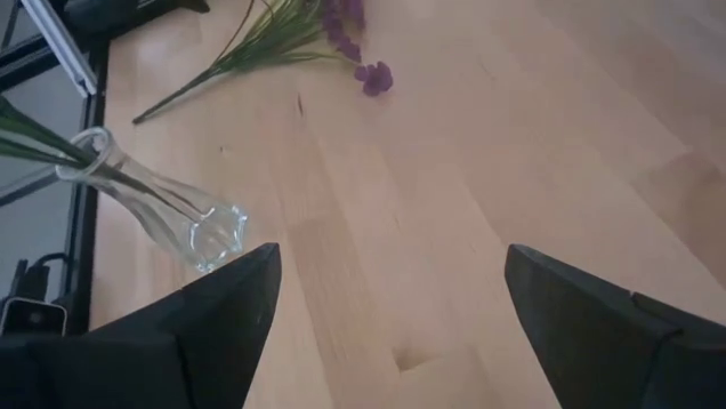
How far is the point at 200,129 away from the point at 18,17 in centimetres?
48.9

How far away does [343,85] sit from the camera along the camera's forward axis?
35.7cm

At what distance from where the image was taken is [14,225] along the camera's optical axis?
38.6 centimetres

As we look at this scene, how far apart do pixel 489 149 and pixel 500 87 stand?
6.3 cm

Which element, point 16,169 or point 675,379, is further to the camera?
point 16,169

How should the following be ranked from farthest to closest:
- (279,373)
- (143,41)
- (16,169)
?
(143,41), (16,169), (279,373)

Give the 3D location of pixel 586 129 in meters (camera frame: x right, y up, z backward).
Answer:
(0.163, 0.055, -0.269)

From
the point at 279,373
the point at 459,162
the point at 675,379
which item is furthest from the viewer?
the point at 459,162

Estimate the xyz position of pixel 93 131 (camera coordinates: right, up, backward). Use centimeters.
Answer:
(-15.5, 4.2, -20.9)

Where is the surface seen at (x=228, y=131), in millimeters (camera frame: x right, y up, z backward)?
(-135, 73, -369)

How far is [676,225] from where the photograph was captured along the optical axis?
22.3 centimetres

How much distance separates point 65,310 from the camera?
29.7cm

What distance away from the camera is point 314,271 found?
0.273m

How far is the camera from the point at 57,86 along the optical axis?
495mm

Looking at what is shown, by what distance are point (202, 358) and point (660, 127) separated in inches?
12.32

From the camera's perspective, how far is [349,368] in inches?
9.21

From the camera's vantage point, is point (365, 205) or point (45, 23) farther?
point (45, 23)

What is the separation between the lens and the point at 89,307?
0.314 metres

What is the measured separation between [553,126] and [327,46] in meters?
0.240

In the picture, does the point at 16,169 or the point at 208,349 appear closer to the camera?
the point at 208,349

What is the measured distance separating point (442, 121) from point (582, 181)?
0.372ft

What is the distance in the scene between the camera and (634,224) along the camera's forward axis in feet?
0.754

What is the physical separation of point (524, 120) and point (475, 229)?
0.100 m
